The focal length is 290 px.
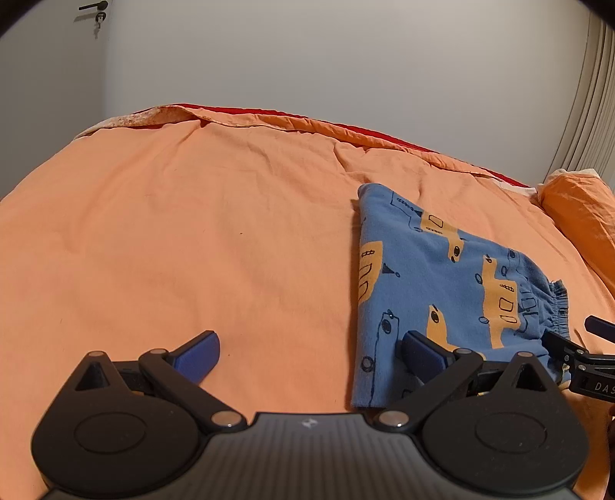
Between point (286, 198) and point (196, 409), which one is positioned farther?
point (286, 198)

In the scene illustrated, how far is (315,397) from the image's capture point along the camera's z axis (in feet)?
0.444

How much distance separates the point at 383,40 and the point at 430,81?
14.15 inches

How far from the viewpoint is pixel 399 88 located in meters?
1.245

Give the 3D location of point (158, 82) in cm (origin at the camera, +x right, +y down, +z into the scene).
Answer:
(-73.8, -88.3, 100.0)

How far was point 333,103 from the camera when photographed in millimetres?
1268

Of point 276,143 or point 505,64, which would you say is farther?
point 505,64

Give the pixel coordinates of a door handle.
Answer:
[98,5]

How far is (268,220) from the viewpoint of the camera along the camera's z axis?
9.35 inches

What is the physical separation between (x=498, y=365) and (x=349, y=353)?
3.57 inches

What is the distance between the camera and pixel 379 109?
1317 mm

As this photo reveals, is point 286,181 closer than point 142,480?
No

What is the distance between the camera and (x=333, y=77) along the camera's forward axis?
1.169 meters

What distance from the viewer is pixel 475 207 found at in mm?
390

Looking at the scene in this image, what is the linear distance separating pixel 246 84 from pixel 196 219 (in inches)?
48.96

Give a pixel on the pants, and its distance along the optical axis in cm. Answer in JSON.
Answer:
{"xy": [434, 284], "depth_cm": 19.3}

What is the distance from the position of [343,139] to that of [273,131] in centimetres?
13.0

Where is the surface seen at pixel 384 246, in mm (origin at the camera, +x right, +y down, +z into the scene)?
(52, -15, 201)

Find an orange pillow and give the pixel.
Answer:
(580,212)

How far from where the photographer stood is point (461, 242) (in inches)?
9.02
